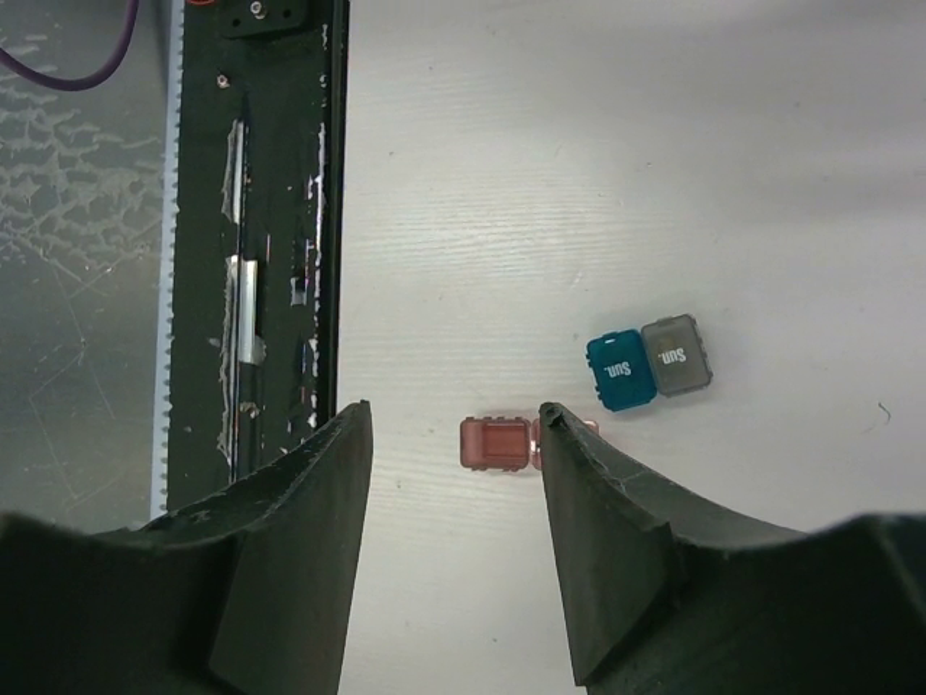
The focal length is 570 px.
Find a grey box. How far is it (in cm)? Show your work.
Position in the image: (676, 355)
Edge pixels: (665, 318), (688, 391)
Span in the image = √((688 − 665)² + (391 − 318)²) = 77 px
Actual span ≈ 3.9 cm
Depth = focal length × actual span / span in the image = 570 × 3.9 / 77 = 28.9 cm
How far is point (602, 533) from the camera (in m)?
0.084
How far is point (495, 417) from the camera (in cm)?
33.5
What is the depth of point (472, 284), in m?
0.343
